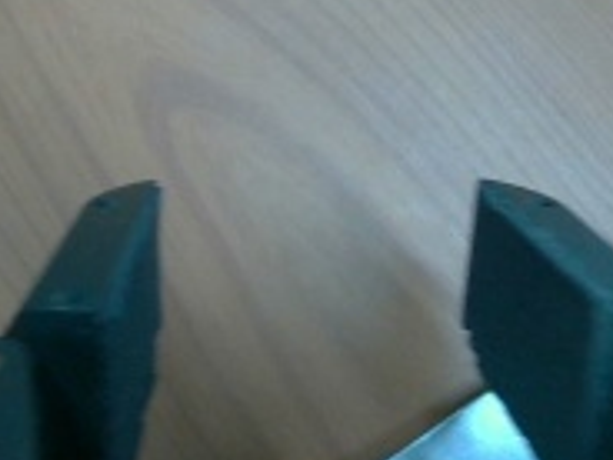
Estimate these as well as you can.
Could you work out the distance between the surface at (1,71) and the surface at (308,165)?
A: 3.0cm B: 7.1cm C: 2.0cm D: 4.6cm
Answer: B
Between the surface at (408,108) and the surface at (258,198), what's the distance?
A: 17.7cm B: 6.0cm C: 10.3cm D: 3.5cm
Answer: D
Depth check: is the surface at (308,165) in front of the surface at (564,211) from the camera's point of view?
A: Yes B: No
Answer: B
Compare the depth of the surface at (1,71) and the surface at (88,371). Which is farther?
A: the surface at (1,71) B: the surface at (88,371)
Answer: A
